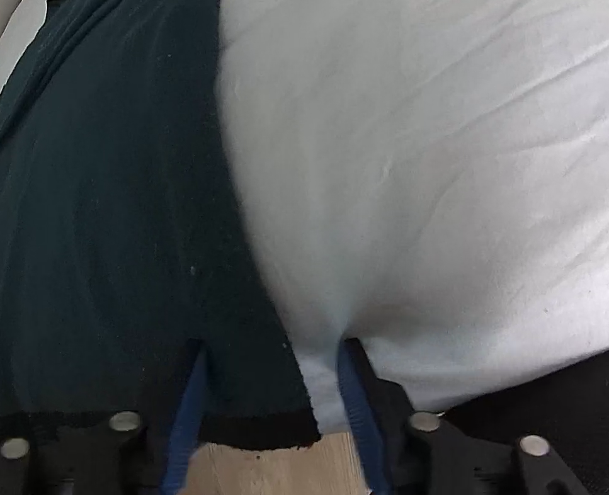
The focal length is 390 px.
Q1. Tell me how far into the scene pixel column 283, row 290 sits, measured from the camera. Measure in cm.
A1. around 13.1 centimeters

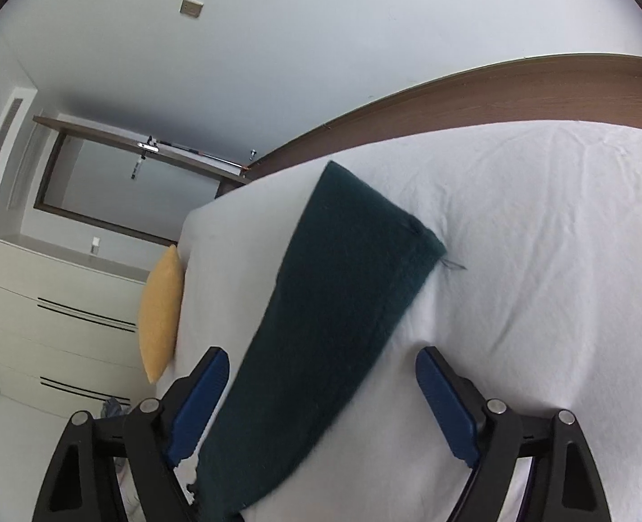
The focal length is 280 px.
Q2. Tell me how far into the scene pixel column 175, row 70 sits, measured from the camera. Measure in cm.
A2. around 116.1 centimeters

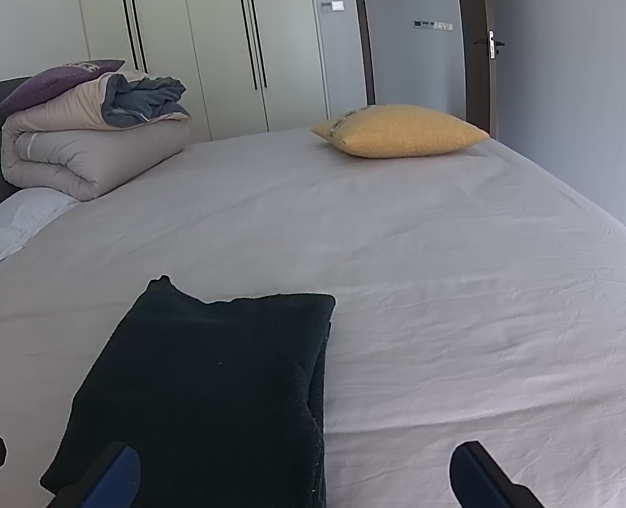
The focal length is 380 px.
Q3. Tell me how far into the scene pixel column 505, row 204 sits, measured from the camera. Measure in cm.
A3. around 68.8 centimeters

